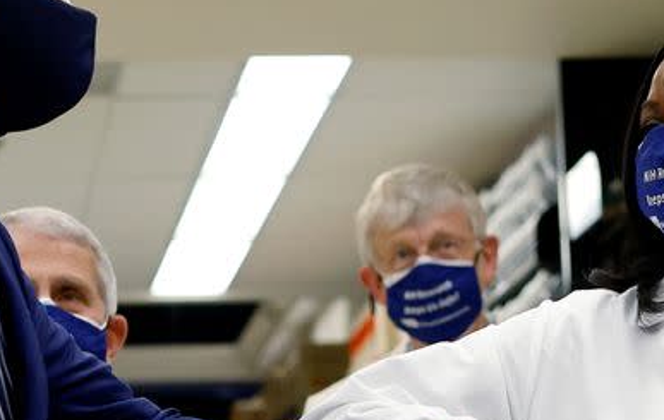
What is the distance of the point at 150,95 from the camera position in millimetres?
7290

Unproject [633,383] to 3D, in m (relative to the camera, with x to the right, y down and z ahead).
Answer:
(0.33, 0.19, 2.03)

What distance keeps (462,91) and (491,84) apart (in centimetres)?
13

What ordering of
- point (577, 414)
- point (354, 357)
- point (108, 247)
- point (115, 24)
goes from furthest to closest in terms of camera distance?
point (108, 247) > point (354, 357) > point (115, 24) > point (577, 414)

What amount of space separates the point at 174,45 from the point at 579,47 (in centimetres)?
151

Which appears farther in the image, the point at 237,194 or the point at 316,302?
the point at 316,302

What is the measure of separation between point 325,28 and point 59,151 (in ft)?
6.41

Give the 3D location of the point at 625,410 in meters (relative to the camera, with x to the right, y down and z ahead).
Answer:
(0.31, 0.22, 2.00)

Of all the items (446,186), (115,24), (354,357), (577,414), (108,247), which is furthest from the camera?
(108,247)

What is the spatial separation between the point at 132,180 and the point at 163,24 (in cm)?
224

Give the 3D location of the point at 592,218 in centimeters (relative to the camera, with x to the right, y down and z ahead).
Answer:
(94, 3, 670)

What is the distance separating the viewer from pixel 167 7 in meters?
6.20

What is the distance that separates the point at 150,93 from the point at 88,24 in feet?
17.7

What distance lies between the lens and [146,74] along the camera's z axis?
23.0 feet

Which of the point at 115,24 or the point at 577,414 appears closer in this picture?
the point at 577,414

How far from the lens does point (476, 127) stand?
317 inches

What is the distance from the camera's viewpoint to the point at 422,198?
387 centimetres

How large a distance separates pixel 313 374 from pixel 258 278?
256 centimetres

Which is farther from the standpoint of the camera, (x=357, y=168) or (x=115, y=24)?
(x=357, y=168)

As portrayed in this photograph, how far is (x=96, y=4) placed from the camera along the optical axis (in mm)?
6136

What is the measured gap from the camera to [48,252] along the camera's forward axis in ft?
9.78

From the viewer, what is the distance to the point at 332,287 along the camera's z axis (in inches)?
429

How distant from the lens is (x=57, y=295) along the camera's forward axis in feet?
9.74
